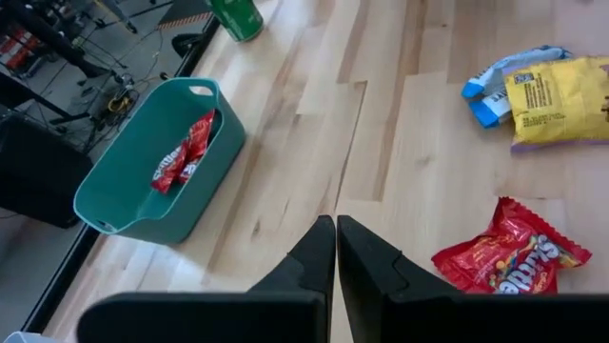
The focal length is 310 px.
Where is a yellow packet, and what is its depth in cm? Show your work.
Position in the image: (557, 89)
Opposite edges: (555, 61), (563, 141)
Apparent size = √((563 - 555)² + (141 - 61)²) = 80 px
Real size ≈ 6.4 cm
Depth = focal length × real size / apparent size = 310 × 6.4 / 80 = 24.8 cm
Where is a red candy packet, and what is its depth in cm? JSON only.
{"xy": [508, 262], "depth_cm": 20.0}
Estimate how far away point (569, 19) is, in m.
0.29
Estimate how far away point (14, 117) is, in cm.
213.9
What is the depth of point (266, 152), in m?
0.38
